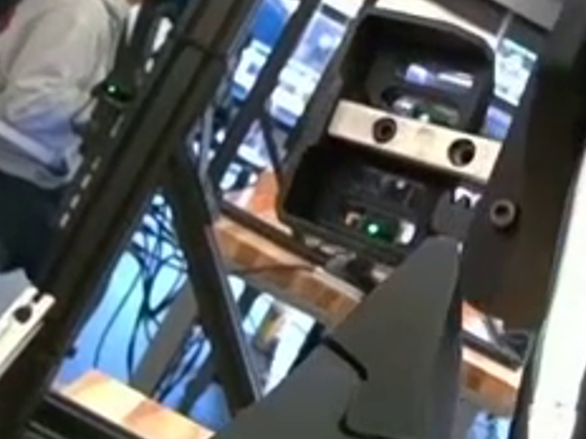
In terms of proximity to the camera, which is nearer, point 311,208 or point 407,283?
point 407,283

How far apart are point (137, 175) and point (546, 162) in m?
0.481

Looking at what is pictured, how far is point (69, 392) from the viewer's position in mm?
694

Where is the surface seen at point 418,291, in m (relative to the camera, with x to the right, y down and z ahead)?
(0.014, 0.008, 0.088)

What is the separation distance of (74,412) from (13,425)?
2.35 inches

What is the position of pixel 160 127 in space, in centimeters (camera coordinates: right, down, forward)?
(-8.3, -6.2, 55.7)

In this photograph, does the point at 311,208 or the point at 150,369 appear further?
the point at 150,369

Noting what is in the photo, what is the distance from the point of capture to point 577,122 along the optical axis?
0.295 feet

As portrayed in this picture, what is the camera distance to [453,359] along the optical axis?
0.079 metres

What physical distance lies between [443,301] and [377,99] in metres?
0.119

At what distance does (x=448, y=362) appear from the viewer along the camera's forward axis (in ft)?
0.252

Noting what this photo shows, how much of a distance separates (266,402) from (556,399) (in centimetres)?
3.4

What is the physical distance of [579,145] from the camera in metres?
0.093

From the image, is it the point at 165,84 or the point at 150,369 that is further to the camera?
the point at 150,369

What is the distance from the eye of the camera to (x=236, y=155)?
5.831 feet

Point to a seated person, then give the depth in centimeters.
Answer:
[44, 49], 183.6 centimeters

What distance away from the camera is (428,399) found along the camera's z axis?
66 mm

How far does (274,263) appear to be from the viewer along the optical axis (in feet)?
5.225
